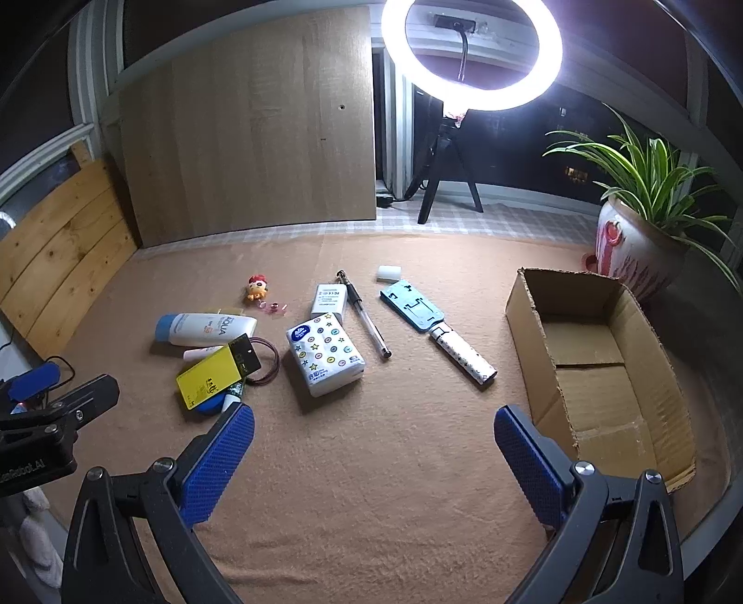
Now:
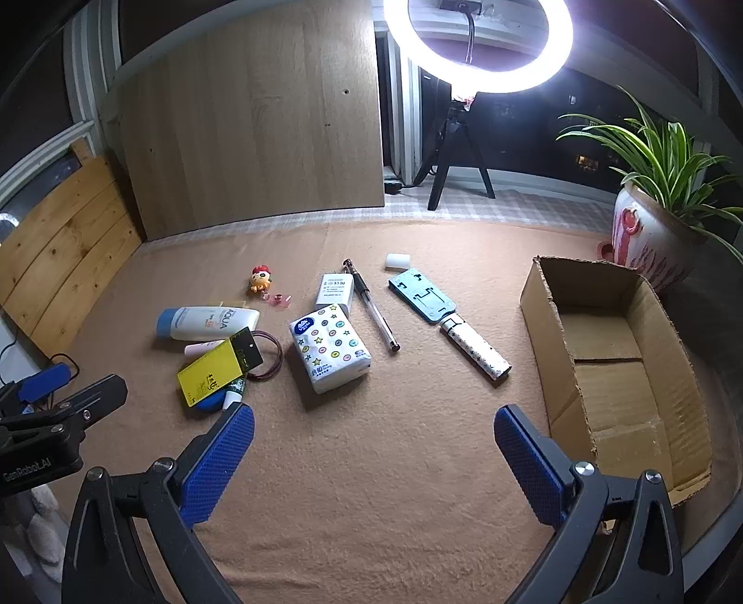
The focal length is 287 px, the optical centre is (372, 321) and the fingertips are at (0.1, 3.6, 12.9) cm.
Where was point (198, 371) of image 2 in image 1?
[197, 375]
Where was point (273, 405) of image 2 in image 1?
[271, 408]
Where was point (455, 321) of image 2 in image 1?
[443, 330]
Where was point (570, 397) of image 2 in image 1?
[551, 400]
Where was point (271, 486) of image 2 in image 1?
[270, 485]
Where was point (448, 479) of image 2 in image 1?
[440, 477]
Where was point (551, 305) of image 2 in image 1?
[534, 314]
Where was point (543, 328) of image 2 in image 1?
[527, 335]
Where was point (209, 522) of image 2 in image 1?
[209, 521]
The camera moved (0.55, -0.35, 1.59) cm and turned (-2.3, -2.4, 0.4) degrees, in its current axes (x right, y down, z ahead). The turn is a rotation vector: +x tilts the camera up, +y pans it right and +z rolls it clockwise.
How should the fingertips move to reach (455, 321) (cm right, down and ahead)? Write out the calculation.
Match in image 1: (443, 330)
Lens distortion: small
Corrected for the turn = (443, 330) rotated by (2.3, 2.4, -0.4) degrees = (456, 318)
Disparity in y = 318 - 321 = -3 px, too small to triangulate
Estimated depth ≈ 27.8 cm
Right of the camera ≈ 8.2 cm
Down from the camera ≈ 0.0 cm
Offset = (right, down, depth) - fingertips = (8.2, 0.0, 27.8) - (0.1, 3.6, 12.9) = (8.1, -3.6, 14.9) cm
Would closing now pinch that exact spot? no
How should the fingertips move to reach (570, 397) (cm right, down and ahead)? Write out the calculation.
Match in image 1: (551, 400)
Lens distortion: too large to triangulate
Estimated depth ≈ 17.1 cm
Right of the camera ≈ 14.7 cm
Down from the camera ≈ 5.6 cm
Offset = (right, down, depth) - fingertips = (14.7, 5.6, 17.1) - (0.1, 3.6, 12.9) = (14.6, 2.0, 4.2) cm
Would closing now pinch that exact spot? no
